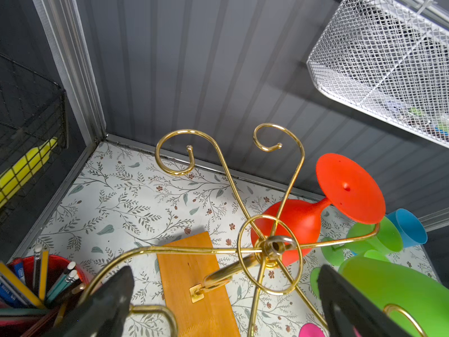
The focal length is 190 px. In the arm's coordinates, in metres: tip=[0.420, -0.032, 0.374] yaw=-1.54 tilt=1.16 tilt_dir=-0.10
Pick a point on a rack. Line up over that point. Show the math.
Rack: at (1, 80)
Going straight down, the gripper lands at: (169, 317)
Offset right in the picture ~ -0.302 m
Offset up in the picture ~ 0.253 m
Picture right, in the arm's axes = (cos(yaw), sin(yaw)) = (cos(-1.54), sin(-1.54)) = (0.031, -1.000)
Picture up, in the arm's axes = (-sin(yaw), cos(yaw)) = (1.000, 0.031)
Move = offset right * picture right + offset up * picture up = -0.302 * (0.031, -1.000) + 0.253 * (1.000, 0.031) = (0.244, 0.310) m
New position = tip + move = (0.420, -0.032) + (0.244, 0.310) = (0.664, 0.278) m
Distance to move = sqrt(0.244**2 + 0.310**2) = 0.395 m
Already lined up (within 0.02 m)? 0.395 >= 0.02, so no
